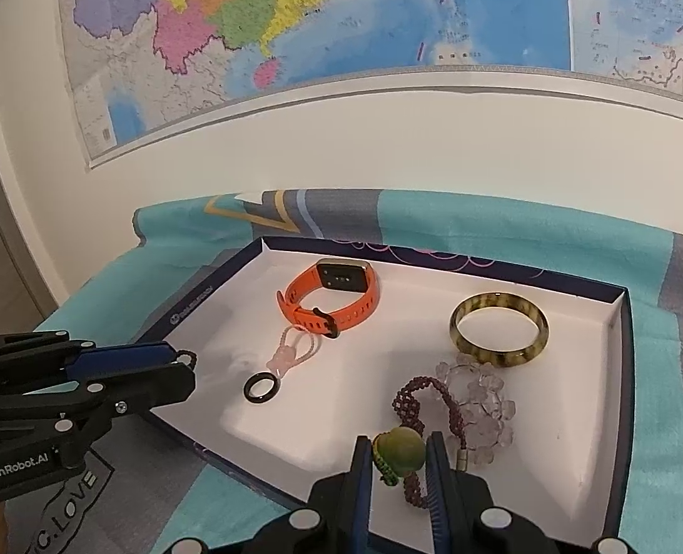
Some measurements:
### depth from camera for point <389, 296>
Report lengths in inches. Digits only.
10.7

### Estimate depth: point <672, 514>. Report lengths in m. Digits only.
0.097

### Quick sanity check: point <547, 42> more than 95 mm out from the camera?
Yes.

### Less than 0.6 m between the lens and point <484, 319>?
Yes.

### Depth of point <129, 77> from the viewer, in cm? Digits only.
44.9

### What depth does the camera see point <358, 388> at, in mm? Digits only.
209

